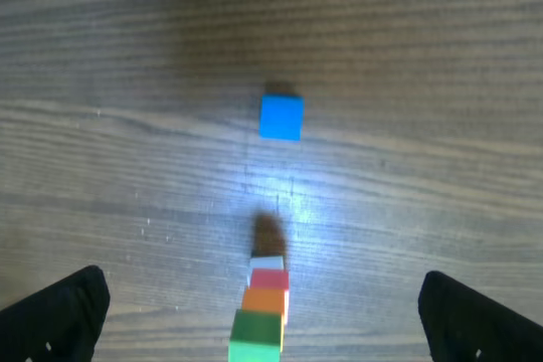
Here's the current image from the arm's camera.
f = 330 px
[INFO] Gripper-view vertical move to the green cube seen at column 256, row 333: Down.
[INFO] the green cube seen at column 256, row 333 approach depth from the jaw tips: 1.6 in.
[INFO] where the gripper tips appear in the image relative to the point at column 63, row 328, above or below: Above.
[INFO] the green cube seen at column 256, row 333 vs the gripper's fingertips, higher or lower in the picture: Lower.
